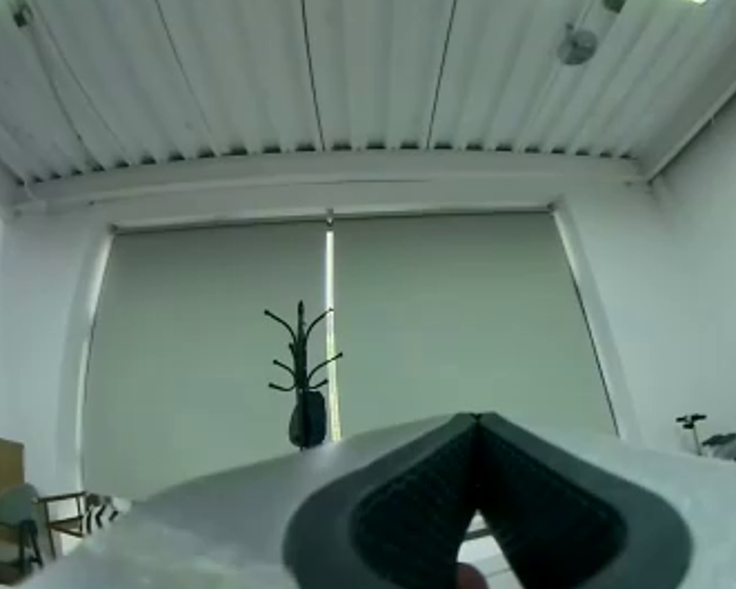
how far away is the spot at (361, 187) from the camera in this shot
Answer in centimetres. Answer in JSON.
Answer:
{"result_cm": 219.9}
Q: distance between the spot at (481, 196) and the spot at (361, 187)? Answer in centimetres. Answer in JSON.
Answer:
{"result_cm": 84.8}
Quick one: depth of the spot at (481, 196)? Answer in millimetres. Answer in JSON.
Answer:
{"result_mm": 2198}
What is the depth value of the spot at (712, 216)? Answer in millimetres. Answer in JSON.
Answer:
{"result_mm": 1558}
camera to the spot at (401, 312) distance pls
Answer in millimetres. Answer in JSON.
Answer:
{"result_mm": 2072}
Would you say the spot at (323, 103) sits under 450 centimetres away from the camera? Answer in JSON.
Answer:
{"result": true}
